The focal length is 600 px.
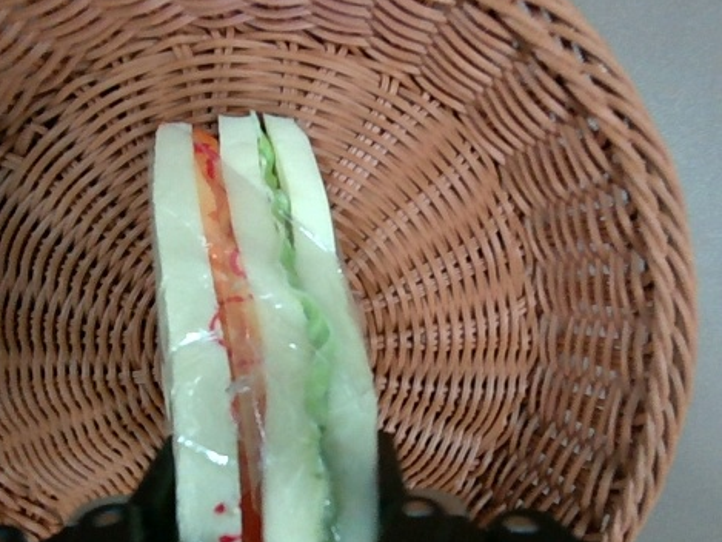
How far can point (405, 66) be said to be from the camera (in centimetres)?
19.8

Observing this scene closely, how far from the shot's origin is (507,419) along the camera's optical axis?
0.238 meters

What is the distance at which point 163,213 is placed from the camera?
14.6 centimetres

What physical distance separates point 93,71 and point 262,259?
0.105 m

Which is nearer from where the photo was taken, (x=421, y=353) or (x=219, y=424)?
(x=219, y=424)

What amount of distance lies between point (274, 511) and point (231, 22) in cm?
14.8

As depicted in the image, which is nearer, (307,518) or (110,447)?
(307,518)

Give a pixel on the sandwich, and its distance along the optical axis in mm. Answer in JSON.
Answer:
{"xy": [264, 345], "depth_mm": 138}

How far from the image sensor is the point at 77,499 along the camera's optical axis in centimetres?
23.6

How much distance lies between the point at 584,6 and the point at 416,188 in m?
0.087

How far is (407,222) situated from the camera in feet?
0.706

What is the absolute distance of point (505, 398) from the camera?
0.762ft

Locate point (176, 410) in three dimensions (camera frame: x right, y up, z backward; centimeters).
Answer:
(-4.0, -3.0, -13.0)

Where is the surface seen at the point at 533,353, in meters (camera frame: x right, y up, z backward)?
(0.066, -0.032, -0.230)

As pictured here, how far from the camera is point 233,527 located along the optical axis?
127mm

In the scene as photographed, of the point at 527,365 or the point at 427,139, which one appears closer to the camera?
the point at 427,139

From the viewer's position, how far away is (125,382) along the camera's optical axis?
0.223 metres

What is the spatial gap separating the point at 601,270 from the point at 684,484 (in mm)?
130
